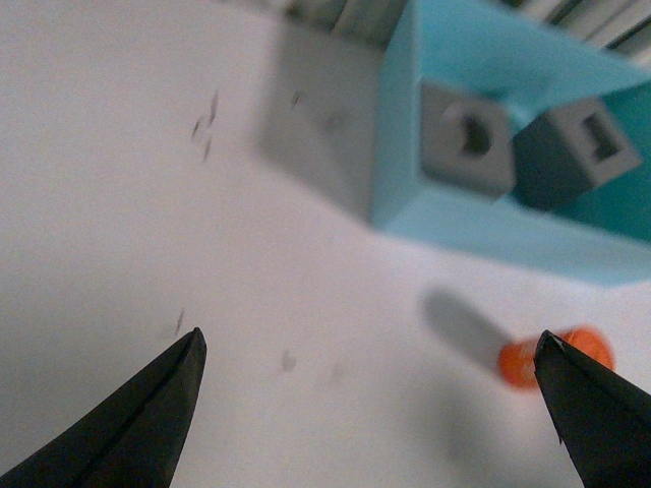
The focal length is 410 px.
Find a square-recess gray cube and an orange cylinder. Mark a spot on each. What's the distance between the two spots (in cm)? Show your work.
Square-recess gray cube: at (573, 149), depth ≈ 39.8 cm
Orange cylinder: at (514, 360), depth ≈ 37.1 cm
Gap in the image plane ≈ 21.3 cm
Depth gap = 39.8 - 37.1 = 2.7 cm
Distance = √(gap in the image plane² + depth gap²) = √(21.3² + 2.7²) = 21.5 cm
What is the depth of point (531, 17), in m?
0.422
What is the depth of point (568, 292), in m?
0.449
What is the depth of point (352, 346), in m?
0.352
